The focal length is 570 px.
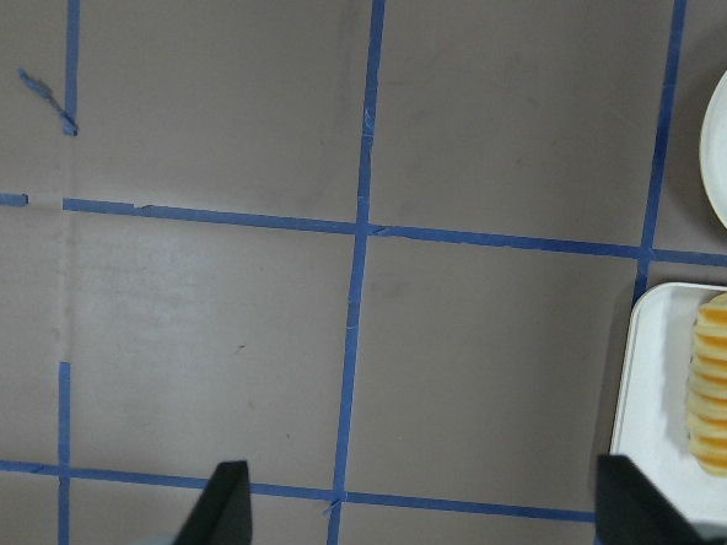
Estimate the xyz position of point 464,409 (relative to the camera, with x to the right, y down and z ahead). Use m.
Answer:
(0.088, 0.119, 0.495)

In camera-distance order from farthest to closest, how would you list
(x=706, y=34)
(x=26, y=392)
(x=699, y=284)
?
(x=26, y=392)
(x=699, y=284)
(x=706, y=34)

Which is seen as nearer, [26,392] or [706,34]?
[706,34]

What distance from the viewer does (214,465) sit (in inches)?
20.04

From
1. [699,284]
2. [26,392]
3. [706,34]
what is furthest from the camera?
[26,392]

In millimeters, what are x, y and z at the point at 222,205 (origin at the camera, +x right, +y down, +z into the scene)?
(-116, -55, 472)

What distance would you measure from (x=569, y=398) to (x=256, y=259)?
29.3 cm

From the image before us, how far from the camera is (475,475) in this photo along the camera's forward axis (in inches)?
19.84

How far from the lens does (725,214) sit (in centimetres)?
44.2

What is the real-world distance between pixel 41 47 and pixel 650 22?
0.48 meters

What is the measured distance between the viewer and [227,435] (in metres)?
0.50

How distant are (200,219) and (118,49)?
5.78 inches

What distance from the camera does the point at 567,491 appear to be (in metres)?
0.50

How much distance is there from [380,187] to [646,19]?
0.24 metres

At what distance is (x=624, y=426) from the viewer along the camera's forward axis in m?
0.49

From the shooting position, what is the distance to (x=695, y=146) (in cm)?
45.1

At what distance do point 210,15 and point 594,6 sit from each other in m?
0.30

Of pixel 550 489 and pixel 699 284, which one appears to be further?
pixel 550 489

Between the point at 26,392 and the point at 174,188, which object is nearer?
the point at 174,188

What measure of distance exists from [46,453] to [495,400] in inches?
15.68

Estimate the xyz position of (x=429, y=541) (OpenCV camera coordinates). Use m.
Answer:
(0.059, 0.244, 0.516)

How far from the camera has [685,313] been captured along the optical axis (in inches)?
18.56

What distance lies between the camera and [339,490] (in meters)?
0.51
